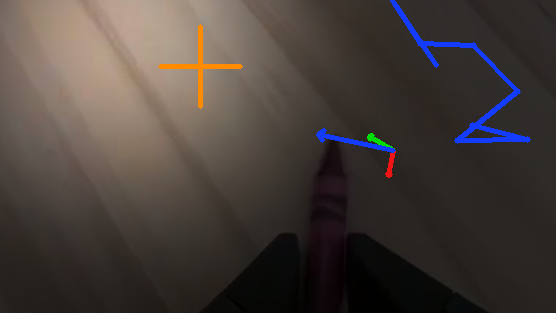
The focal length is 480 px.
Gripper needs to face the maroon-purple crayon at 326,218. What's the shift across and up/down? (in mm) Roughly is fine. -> left by 0 mm and up by 6 mm
